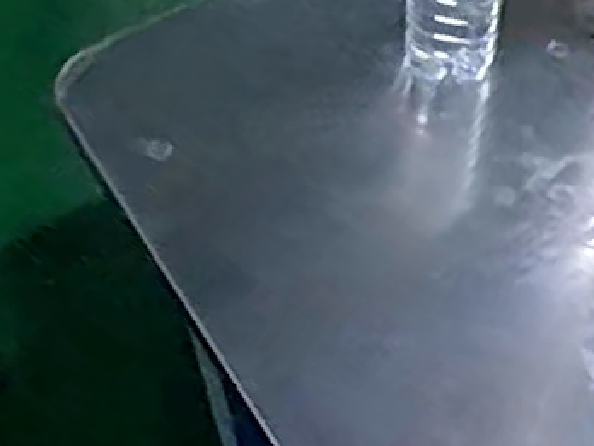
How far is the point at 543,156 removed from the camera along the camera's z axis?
711 mm

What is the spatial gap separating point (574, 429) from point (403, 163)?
0.763ft

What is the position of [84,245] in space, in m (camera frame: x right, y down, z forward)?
(-0.248, 0.025, 1.322)

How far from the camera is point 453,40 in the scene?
723 mm

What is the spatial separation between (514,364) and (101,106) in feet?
1.024

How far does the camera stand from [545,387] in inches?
24.56

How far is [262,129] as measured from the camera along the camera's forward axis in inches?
30.70

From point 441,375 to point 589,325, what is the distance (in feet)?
0.307

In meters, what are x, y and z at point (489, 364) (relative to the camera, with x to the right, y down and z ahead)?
(0.113, 0.084, 0.639)

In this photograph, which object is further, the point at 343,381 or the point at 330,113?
the point at 330,113

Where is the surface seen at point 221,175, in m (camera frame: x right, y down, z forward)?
(-0.051, -0.033, 0.751)

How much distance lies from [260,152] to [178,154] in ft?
0.205

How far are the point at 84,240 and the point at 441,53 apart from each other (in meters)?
0.694

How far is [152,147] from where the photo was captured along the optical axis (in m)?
0.724

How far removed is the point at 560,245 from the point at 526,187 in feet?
0.158

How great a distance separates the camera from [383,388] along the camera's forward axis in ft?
2.071

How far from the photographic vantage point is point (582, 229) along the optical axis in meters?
0.677

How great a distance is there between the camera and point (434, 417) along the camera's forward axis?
0.617 metres

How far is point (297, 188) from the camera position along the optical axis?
2.500 ft
